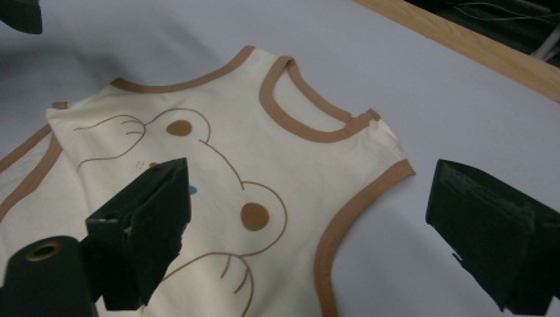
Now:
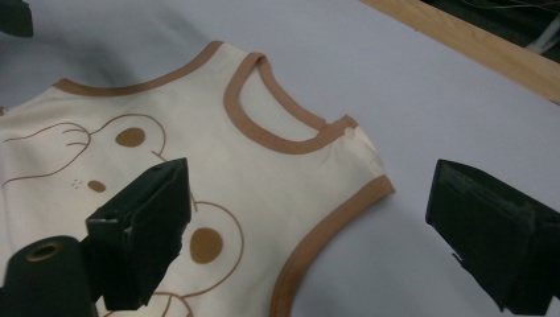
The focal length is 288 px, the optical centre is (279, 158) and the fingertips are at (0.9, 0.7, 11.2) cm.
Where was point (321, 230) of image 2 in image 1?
[353, 205]
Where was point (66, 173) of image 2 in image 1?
[129, 156]
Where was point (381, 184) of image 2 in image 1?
[403, 167]
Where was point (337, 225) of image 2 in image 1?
[367, 200]
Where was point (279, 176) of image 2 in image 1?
[313, 160]
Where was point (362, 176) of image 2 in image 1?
[386, 159]
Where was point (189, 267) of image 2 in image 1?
[243, 233]
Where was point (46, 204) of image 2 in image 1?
[117, 180]
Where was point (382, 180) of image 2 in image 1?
[404, 163]
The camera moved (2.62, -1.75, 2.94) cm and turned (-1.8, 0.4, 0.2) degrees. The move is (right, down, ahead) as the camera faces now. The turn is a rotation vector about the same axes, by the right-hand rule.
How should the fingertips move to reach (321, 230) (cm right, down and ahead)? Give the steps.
Same point in image 1: (353, 205)
Lens distortion: small
Without the rotation = (353, 205) rotated by (1.8, -0.4, -0.2) degrees = (351, 195)
Disparity in y = 195 - 230 = -35 px
Pixels from centre = 195 - 158 = 37 px
Depth = (focal length * move down - pixels from centre * move ahead) / disparity = (288 * (-1.75) - 37 * 2.94) / (-35) = (-504 - 108.78) / (-35) = -612.78 / (-35) = 17.5 cm
Right of the camera = (x - centre x) * depth / focal length = (321 - 279) * 17.5 / 288 = 2.6 cm
Down from the camera = (y - centre y) * depth / focal length = (230 - 158) * 17.5 / 288 = 4.4 cm
Offset = (right, down, depth) - fingertips = (2.6, 4.4, 17.5) - (0.9, 0.7, 11.2) = (1.7, 3.7, 6.3) cm
Is that point where the fingertips would close? no
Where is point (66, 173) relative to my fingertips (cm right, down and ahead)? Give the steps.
Same point in image 1: (129, 156)
Lens distortion: small
Without the rotation = (129, 156) rotated by (1.8, -0.4, -0.2) degrees = (126, 147)
Disparity in x = 126 - 66 = 60 px
Pixels from centre = 126 - 279 = -153 px
Depth = (focal length * move right - pixels from centre * move ahead) / disparity = (288 * 2.62 - (-153) * 2.94) / 60 = (754.56 - (-449.82)) / 60 = 1204.38 / 60 = 20.1 cm
Right of the camera = (x - centre x) * depth / focal length = (66 - 279) * 20.1 / 288 = -14.9 cm
Down from the camera = (y - centre y) * depth / focal length = (173 - 158) * 20.1 / 288 = 1.0 cm
Offset = (right, down, depth) - fingertips = (-14.9, 1.0, 20.1) - (0.9, 0.7, 11.2) = (-15.8, 0.3, 8.9) cm
Is that point where the fingertips would close? no
